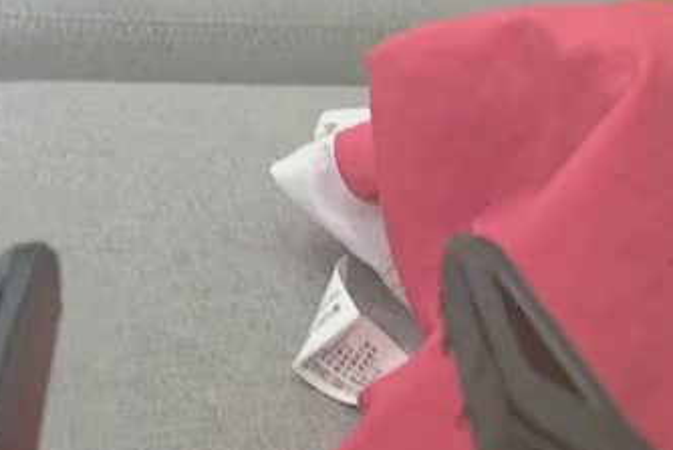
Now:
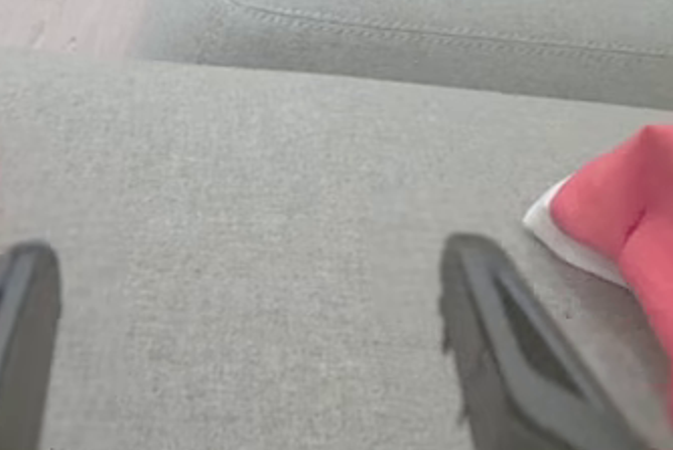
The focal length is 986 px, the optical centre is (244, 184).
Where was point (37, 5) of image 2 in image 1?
out of view
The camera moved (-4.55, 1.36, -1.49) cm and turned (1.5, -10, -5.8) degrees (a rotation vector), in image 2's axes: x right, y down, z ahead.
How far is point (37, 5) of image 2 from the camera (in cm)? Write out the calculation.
Match in image 1: out of view, so can't triangulate
Estimated depth ~ 136.8 cm
